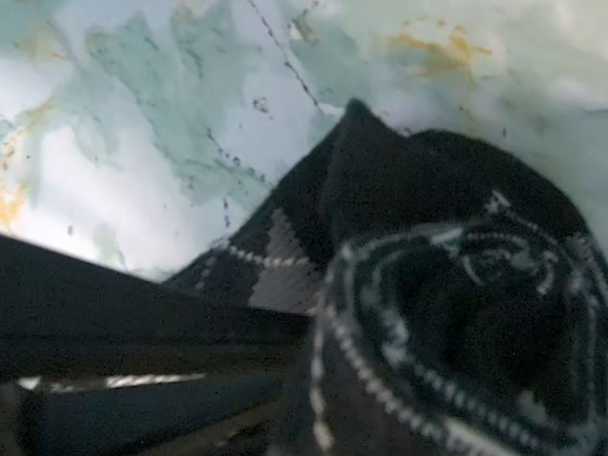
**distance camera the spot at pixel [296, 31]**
roughly 136 millimetres

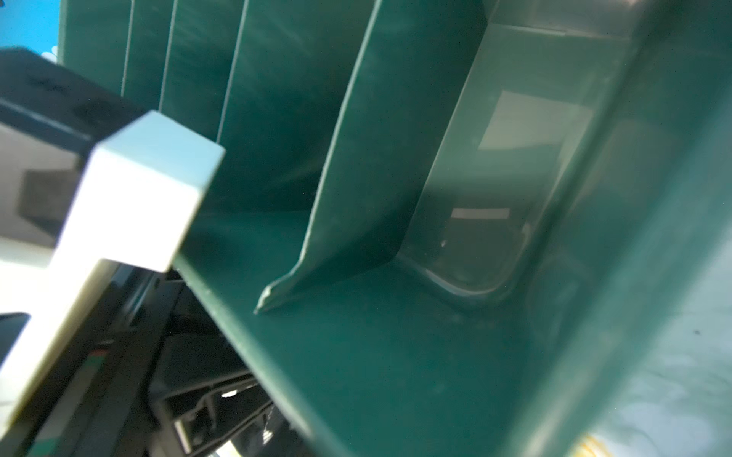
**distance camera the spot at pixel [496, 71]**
roughly 111 millimetres

